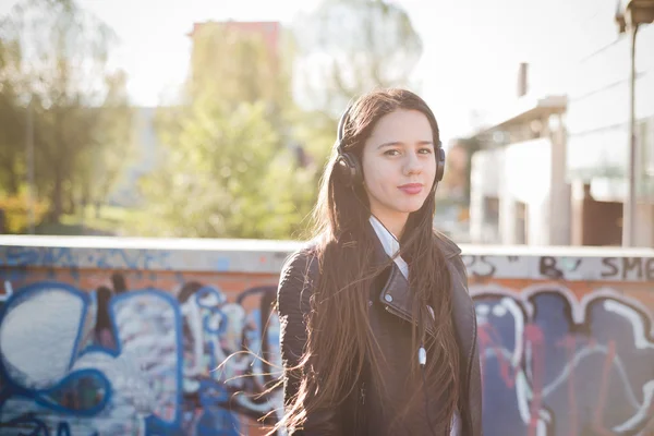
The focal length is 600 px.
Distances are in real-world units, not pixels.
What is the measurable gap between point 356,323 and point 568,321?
2.89 metres

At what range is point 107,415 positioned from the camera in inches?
177

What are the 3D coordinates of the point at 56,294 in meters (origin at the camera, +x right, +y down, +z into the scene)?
(-2.07, 0.59, 4.56)

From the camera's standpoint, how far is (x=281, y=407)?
14.3 feet

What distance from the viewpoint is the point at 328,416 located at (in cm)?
186

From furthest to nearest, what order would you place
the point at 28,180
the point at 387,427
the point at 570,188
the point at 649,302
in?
1. the point at 28,180
2. the point at 570,188
3. the point at 649,302
4. the point at 387,427

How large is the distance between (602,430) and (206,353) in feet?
9.52

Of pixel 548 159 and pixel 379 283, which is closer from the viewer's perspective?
pixel 379 283

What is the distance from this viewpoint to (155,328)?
14.7 ft

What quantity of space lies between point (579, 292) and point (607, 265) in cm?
27

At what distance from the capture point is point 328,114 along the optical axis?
33.0 m

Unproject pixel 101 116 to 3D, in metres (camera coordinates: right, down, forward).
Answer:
(-11.82, -5.35, 31.36)

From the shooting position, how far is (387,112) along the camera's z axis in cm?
198

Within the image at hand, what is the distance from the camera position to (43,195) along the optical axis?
30078 millimetres

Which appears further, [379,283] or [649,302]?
[649,302]

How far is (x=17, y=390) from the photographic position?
14.9 feet

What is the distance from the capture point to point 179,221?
16781 millimetres

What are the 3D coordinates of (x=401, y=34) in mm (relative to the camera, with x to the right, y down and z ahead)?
(4166, -10248, 33312)

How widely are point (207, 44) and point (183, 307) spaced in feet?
117

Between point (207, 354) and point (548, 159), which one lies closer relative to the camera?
point (207, 354)

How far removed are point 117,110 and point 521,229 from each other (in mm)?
21387

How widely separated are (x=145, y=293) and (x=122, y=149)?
3084cm

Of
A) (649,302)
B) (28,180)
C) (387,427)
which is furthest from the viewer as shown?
(28,180)
